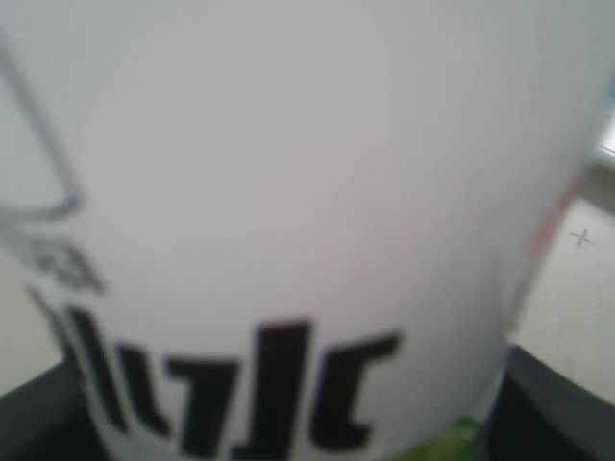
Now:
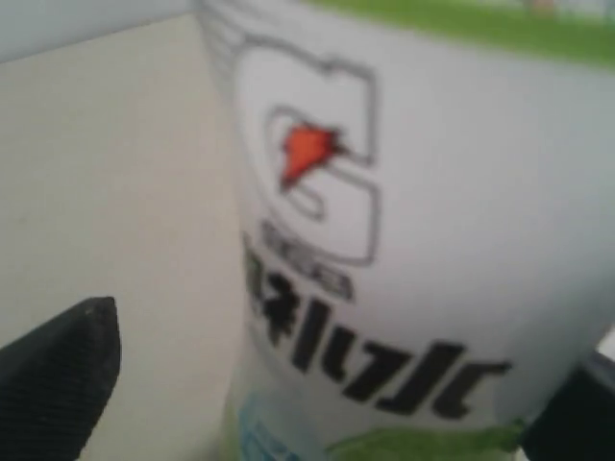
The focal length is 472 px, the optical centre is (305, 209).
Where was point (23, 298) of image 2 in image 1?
out of view
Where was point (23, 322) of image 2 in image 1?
out of view
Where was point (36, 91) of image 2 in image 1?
out of view
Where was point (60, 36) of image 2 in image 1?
out of view
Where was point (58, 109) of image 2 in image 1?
out of view
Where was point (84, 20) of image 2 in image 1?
out of view
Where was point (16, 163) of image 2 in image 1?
out of view
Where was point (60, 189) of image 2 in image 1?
out of view
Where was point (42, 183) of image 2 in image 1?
out of view
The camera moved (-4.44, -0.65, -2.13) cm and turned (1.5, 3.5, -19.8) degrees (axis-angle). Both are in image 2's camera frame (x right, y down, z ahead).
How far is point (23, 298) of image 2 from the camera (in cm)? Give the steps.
In image 1: out of view, so can't triangulate
Estimated depth: about 17.9 cm
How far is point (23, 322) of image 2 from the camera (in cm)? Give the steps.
In image 1: out of view, so can't triangulate
Estimated depth: about 17.1 cm
